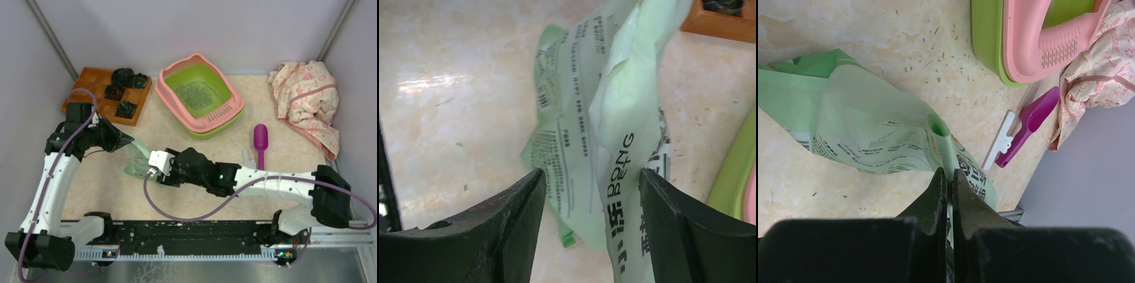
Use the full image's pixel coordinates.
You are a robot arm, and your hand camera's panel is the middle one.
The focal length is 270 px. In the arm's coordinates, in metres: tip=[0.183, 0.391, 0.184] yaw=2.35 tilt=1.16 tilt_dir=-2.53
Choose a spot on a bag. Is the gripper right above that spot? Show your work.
Bag: at (630, 109)
Spot straight below the gripper: (594, 173)
Gap right in the picture ≈ 0.002 m
Gap up in the picture ≈ 0.025 m
Picture right, in the arm's axes = (cos(yaw), sin(yaw)) = (cos(2.35), sin(2.35)) = (-0.703, 0.711)
Picture up, in the arm's axes = (-sin(yaw), cos(yaw)) = (-0.711, -0.703)
Move = gap right * picture right + gap up * picture up = 0.002 * (-0.703, 0.711) + 0.025 * (-0.711, -0.703) = (-0.019, -0.016) m
Target = tip + move = (0.183, 0.391) + (-0.019, -0.016) = (0.164, 0.375) m
Length of the move = sqrt((-0.019)^2 + (-0.016)^2) = 0.025 m
Lined up (within 0.02 m)? 0.025 >= 0.02, so no
